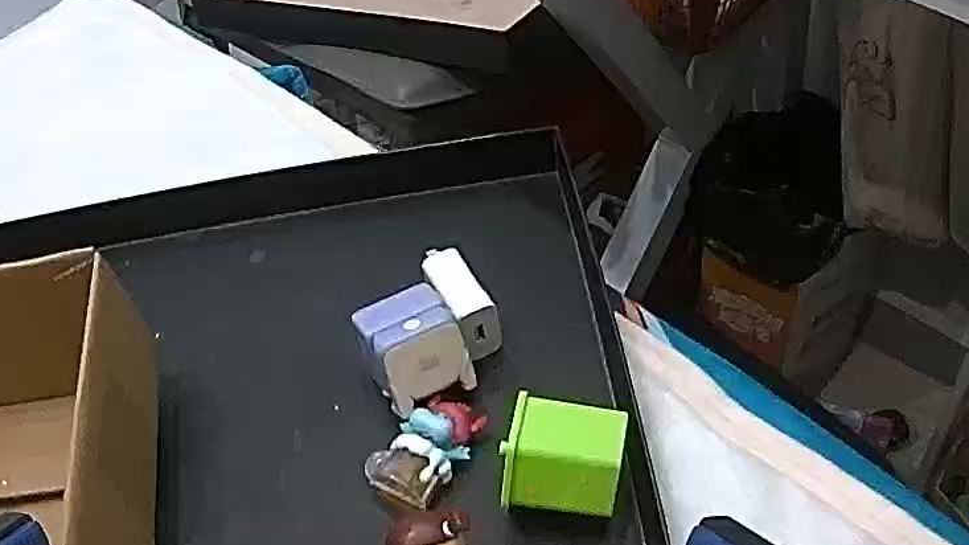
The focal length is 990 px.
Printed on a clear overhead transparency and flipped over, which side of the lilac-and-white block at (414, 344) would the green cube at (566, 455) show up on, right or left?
left

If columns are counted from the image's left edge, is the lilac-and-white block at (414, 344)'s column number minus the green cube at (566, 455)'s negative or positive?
negative

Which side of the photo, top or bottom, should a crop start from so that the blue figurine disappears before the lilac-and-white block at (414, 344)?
bottom

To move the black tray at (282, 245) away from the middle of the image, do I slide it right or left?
left

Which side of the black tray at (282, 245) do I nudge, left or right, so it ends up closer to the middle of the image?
left

